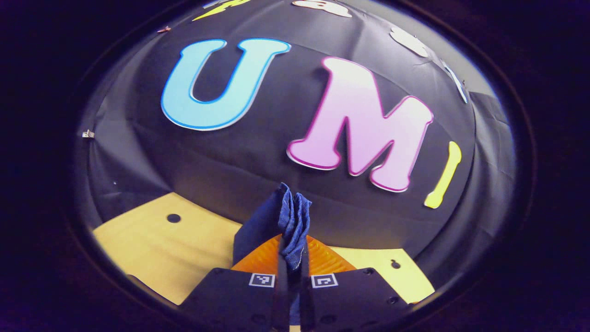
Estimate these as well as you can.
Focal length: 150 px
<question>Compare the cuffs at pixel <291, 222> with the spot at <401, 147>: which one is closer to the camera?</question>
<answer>The cuffs at pixel <291, 222>.</answer>
